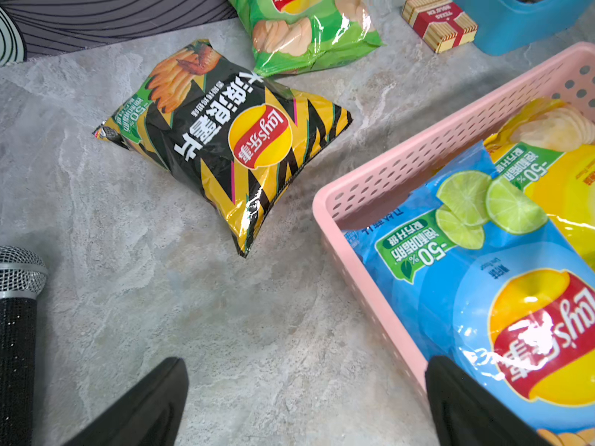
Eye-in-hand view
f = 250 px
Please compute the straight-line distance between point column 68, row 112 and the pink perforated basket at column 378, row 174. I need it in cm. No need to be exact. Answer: 38 centimeters or so.
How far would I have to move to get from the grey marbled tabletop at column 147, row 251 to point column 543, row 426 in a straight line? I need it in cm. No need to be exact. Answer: That's roughly 34 centimeters.
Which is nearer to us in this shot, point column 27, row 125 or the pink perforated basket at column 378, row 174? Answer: Pretty sure it's the pink perforated basket at column 378, row 174.
